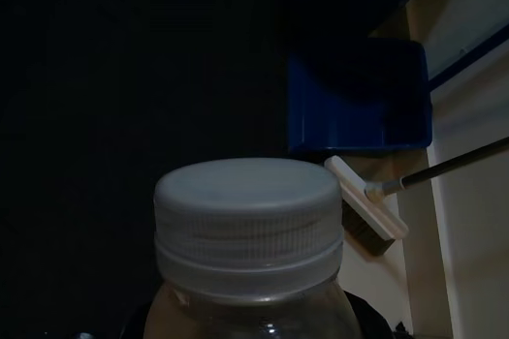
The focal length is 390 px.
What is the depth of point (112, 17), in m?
0.406
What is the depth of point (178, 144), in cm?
39.7
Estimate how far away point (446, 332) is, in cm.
39.3
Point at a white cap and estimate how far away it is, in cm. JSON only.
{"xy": [245, 225], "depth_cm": 5.8}
